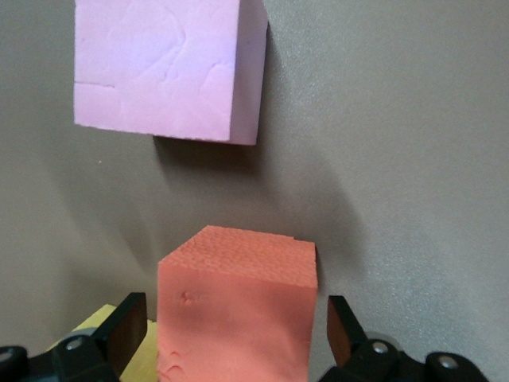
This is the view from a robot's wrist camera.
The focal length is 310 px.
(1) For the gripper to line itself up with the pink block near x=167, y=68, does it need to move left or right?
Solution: left
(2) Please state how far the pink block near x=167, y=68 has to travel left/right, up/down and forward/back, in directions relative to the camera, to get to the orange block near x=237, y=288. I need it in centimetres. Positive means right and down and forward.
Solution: 2.3, 7.7, 0.7
